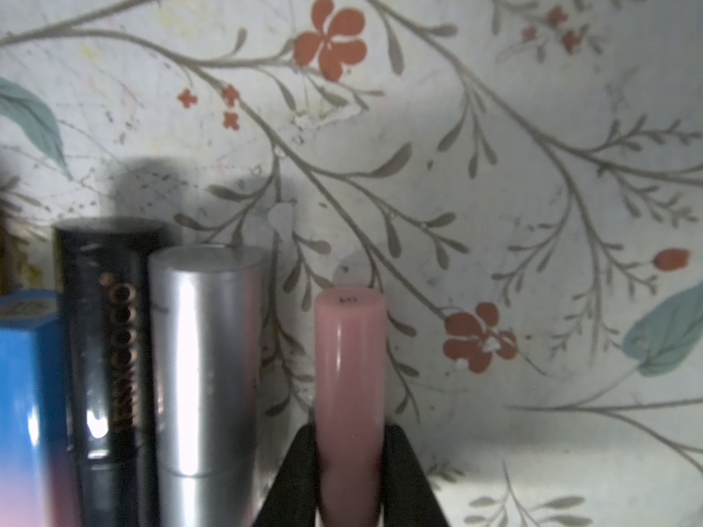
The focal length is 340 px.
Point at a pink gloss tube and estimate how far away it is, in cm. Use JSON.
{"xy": [357, 470], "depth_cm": 7.8}
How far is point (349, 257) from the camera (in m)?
0.09
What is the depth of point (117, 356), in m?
0.07
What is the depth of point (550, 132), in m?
0.08
